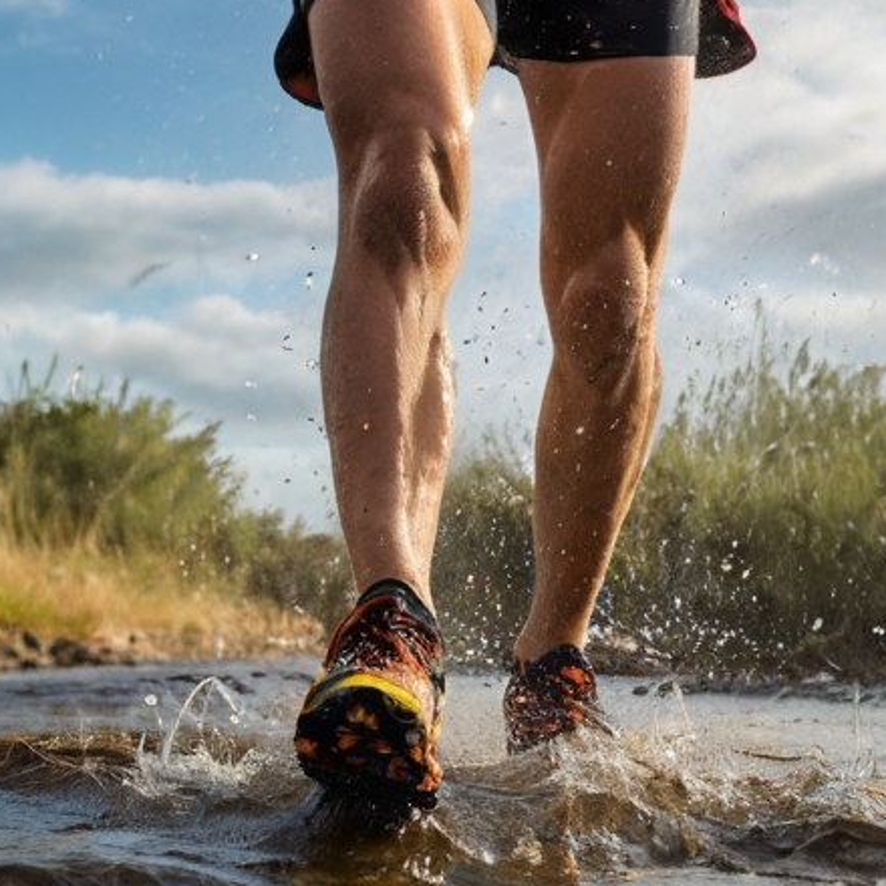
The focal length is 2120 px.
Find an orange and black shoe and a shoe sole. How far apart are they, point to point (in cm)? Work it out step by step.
Orange and black shoe: at (377, 703), depth ~ 171.9 cm
Shoe sole: at (371, 748), depth ~ 172.5 cm
Gap across the image ~ 3.6 cm
Depth gap = 172.5 - 171.9 = 0.6 cm
Distance = sqrt(gap across the image**2 + depth gap**2) = sqrt(3.6**2 + 0.6**2) = 3.6 cm
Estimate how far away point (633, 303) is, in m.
2.211
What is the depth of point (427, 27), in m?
1.944
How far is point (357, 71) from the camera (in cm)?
195.6
